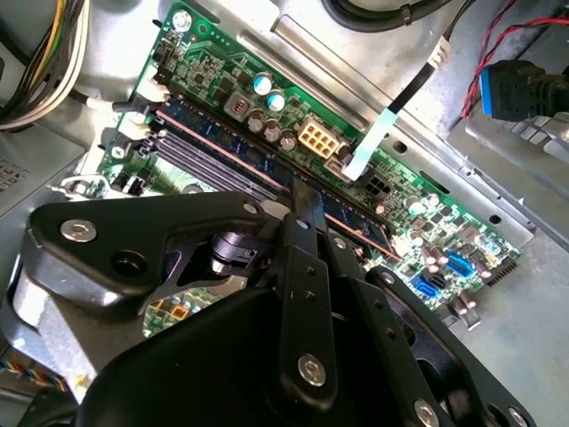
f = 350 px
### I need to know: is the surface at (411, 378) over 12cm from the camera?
no

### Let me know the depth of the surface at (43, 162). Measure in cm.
16.3cm

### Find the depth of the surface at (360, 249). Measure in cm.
21.0cm

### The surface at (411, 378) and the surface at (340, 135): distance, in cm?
13.1cm

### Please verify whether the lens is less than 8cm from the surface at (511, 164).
no

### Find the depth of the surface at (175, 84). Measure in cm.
16.6cm

